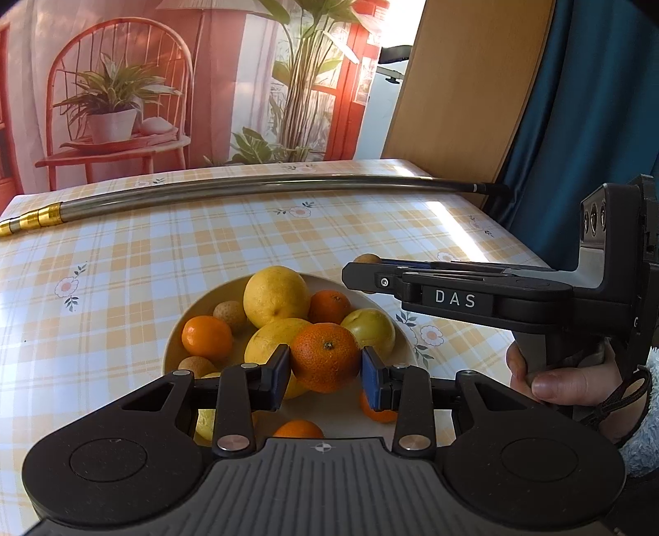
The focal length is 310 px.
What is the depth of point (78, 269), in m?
0.266
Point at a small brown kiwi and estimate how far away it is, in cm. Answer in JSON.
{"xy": [200, 365], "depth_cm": 19.6}
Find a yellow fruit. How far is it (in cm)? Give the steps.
Pixel: (275, 292)
Edges: (243, 301), (308, 289)
Span in pixels = sqrt((308 - 243)^2 + (301 - 289)^2) = 66 px
True span ≈ 5.2 cm
Depth = focal length * true span / span in pixels = 310 * 5.2 / 66 = 24.4 cm
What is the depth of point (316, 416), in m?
0.213
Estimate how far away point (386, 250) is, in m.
0.398
